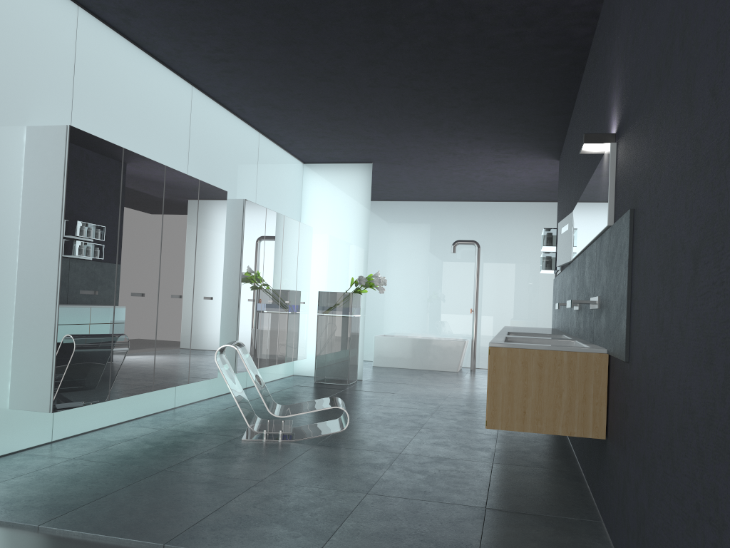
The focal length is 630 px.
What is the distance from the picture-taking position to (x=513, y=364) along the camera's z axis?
4063 mm

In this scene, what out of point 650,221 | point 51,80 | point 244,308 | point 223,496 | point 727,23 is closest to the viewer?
point 727,23

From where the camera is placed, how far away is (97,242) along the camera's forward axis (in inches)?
207

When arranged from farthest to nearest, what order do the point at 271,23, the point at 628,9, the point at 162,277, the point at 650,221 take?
the point at 162,277 > the point at 271,23 > the point at 628,9 > the point at 650,221

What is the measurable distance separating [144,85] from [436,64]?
3008mm

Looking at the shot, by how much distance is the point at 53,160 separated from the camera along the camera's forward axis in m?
4.90

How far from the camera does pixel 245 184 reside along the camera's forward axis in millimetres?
8959

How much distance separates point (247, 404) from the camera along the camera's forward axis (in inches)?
245

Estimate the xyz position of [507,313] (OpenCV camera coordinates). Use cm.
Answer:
(317, 58, 1410)

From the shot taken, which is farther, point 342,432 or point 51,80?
point 342,432

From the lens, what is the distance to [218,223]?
24.1 ft

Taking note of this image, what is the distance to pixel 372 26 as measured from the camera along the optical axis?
566 centimetres

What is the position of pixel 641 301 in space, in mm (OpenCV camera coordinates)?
(1323, 65, 3026)

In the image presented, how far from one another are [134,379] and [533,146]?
21.7 ft

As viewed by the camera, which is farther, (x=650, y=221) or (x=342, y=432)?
(x=342, y=432)

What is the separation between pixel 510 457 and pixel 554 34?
3793 mm

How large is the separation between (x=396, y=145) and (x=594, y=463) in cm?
640

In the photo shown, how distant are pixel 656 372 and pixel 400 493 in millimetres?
2265

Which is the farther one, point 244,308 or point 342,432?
point 244,308

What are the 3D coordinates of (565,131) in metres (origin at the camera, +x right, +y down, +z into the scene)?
(2.74, -2.13, 8.63)

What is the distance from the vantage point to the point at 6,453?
4.90 meters

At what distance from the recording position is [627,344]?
330cm

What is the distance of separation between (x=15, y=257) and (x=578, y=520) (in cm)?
450
